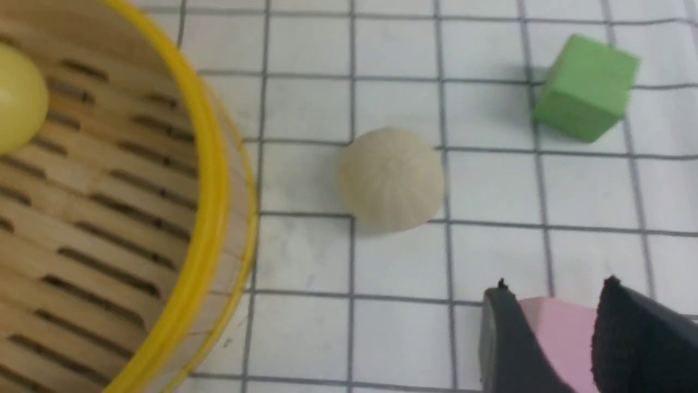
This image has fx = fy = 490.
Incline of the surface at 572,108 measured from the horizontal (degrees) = 88
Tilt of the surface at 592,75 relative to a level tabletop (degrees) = 2
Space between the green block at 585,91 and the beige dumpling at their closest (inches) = 2.3
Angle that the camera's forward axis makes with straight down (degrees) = 19
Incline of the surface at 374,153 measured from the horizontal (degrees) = 13
